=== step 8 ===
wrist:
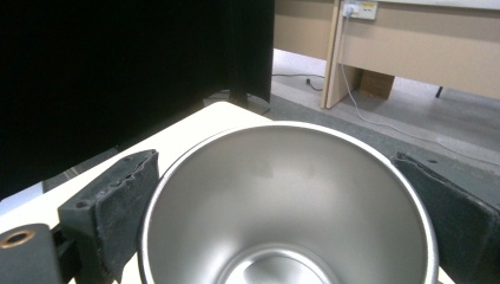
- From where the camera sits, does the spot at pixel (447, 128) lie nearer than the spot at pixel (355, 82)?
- Yes.
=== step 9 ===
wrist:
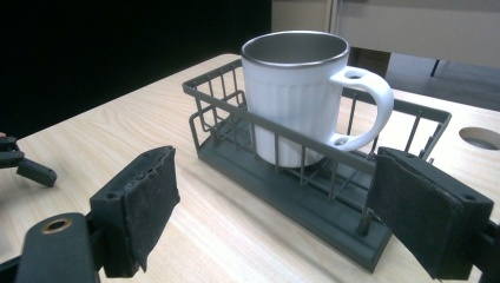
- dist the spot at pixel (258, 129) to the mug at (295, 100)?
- Roughly 5cm.
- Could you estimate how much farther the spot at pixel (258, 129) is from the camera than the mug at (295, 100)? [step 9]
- By about 4cm.
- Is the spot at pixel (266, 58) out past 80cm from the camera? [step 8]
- Yes.
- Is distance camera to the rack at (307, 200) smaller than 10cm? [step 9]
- No.
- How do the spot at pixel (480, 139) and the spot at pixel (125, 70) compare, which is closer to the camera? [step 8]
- That's the spot at pixel (125, 70).
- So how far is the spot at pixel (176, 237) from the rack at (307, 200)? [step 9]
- approx 13cm
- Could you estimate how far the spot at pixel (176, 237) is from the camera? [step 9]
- The spot at pixel (176, 237) sits about 24cm away.
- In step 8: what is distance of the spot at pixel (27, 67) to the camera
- It's about 63cm away.
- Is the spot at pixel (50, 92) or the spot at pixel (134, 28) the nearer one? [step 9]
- The spot at pixel (50, 92), I think.
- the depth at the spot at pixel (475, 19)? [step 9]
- About 120cm.
